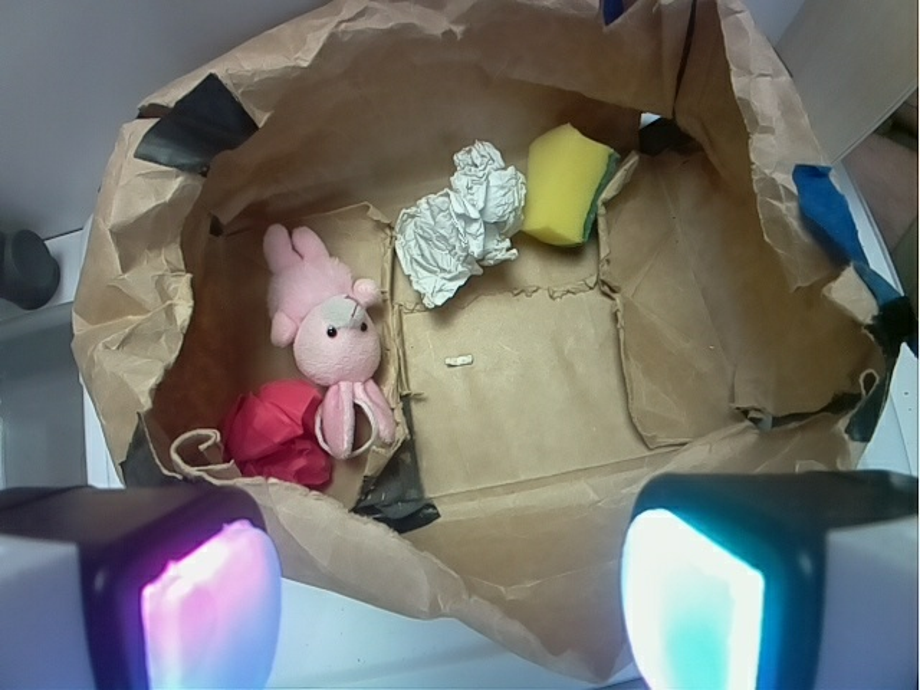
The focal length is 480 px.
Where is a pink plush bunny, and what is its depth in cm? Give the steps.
Pixel: (318, 309)
Edges: (276, 345), (377, 333)
Size in the image = √((377 − 276)² + (345 − 333)²) = 102 px
True size ≈ 4.5 cm
Distance = focal length × true size / size in the image = 480 × 4.5 / 102 = 21.2 cm
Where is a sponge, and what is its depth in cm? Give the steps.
Pixel: (569, 168)
Edges: (540, 238), (581, 134)
Size in the image = √((581 − 540)² + (238 − 134)²) = 112 px
True size ≈ 5.2 cm
Distance = focal length × true size / size in the image = 480 × 5.2 / 112 = 22.3 cm
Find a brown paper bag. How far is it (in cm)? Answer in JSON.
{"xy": [630, 352], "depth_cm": 22.6}
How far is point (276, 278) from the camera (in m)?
0.22
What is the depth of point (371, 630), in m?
0.21
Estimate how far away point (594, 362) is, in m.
0.23
